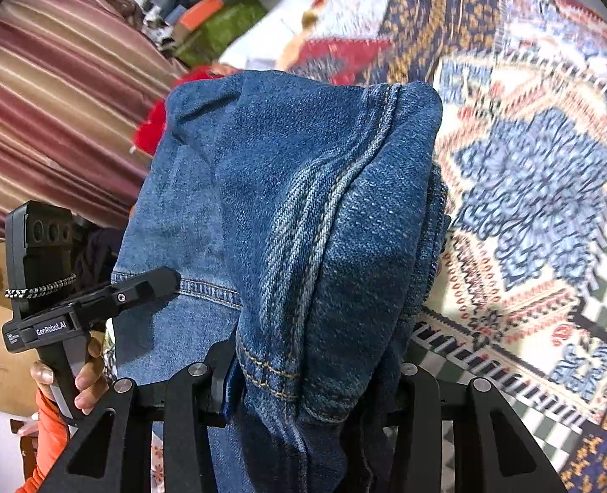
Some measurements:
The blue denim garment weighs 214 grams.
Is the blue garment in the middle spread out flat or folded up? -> It is folded up into a bundle.
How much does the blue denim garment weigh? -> 214 grams
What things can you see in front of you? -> folded denim, patterned fabric, striped cloth, a gripper, a person's hand
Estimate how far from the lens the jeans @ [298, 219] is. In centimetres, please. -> Approximately 6.7 centimetres.
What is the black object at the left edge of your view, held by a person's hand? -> another handheld gripper
